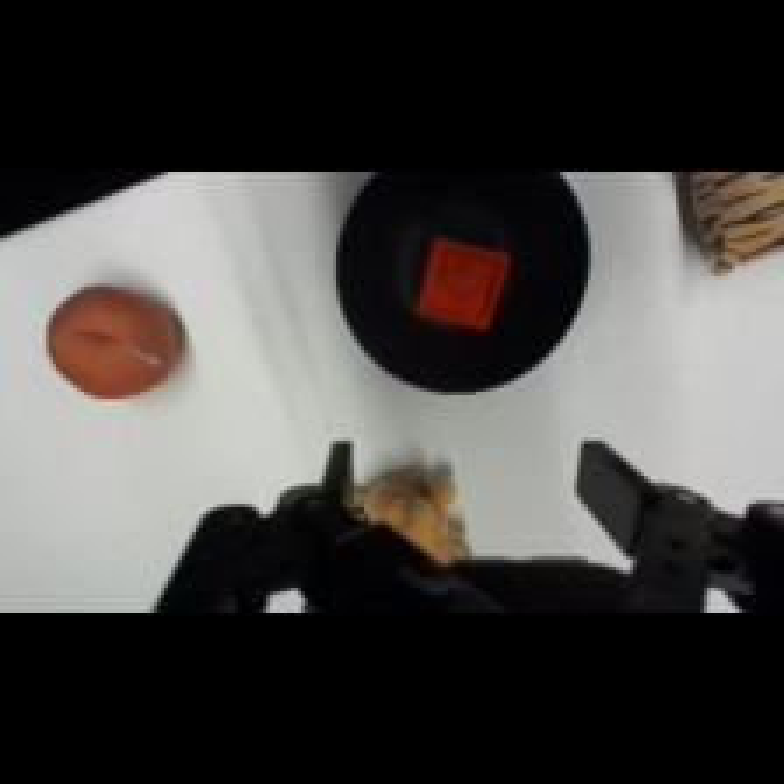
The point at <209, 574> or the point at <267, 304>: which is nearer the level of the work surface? point at <267, 304>
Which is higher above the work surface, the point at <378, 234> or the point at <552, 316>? point at <552, 316>
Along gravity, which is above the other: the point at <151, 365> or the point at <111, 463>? point at <151, 365>
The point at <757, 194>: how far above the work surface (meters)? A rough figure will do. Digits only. 0.06
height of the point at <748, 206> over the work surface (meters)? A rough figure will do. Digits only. 0.06
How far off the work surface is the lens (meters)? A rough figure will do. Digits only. 0.37
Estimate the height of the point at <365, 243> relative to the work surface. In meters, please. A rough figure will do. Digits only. 0.03
